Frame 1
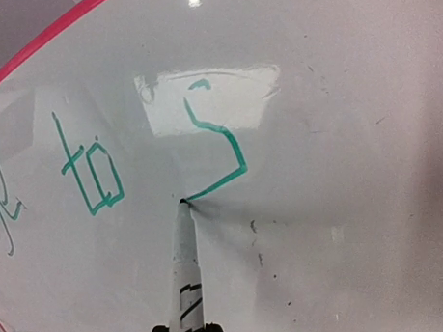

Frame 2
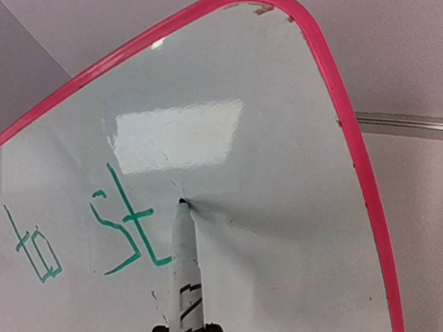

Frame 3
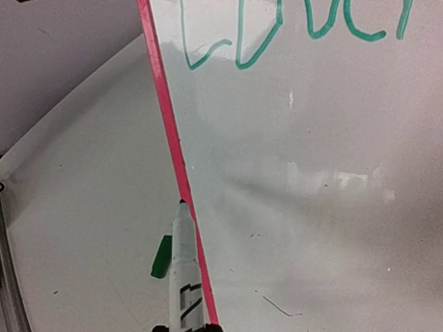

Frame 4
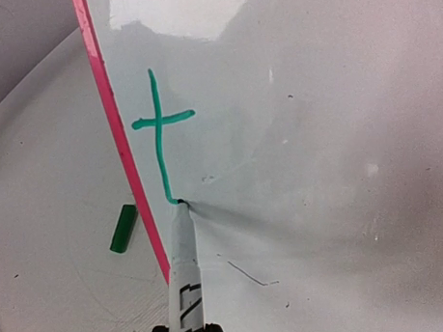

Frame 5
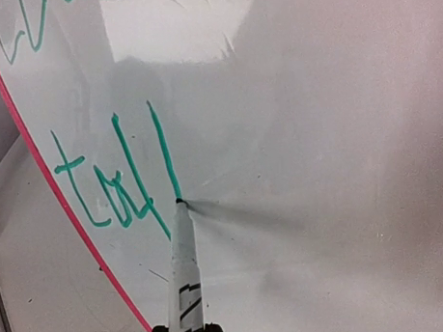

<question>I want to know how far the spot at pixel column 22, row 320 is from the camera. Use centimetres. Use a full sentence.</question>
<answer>The picture puts the spot at pixel column 22, row 320 at a depth of 31.9 cm.</answer>
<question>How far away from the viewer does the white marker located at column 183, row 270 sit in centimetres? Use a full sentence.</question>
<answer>The white marker located at column 183, row 270 has a depth from the camera of 10.0 cm.</answer>
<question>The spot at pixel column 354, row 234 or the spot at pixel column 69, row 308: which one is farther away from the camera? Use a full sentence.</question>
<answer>Given the spot at pixel column 354, row 234 and the spot at pixel column 69, row 308, the farther one from the lens is the spot at pixel column 69, row 308.</answer>
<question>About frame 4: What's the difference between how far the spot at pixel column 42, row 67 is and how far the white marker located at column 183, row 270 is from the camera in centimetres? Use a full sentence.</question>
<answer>The additional distance from the camera to the spot at pixel column 42, row 67, beyond the white marker located at column 183, row 270, is 37.4 cm.</answer>
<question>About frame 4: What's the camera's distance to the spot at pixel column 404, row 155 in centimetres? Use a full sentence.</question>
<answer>From where the picture was taken, the spot at pixel column 404, row 155 is about 9.2 cm away.</answer>
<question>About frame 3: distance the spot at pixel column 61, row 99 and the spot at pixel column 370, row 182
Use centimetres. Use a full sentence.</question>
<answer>The distance of the spot at pixel column 61, row 99 from the spot at pixel column 370, row 182 is about 58.4 cm.</answer>
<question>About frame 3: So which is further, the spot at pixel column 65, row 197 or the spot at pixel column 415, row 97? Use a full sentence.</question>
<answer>Depth comparison of the spot at pixel column 65, row 197 and the spot at pixel column 415, row 97: the farther is the spot at pixel column 65, row 197.</answer>
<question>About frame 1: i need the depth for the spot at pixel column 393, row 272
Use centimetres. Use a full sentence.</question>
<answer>Relative to the camera, the spot at pixel column 393, row 272 sits at a depth of 12.0 cm.</answer>
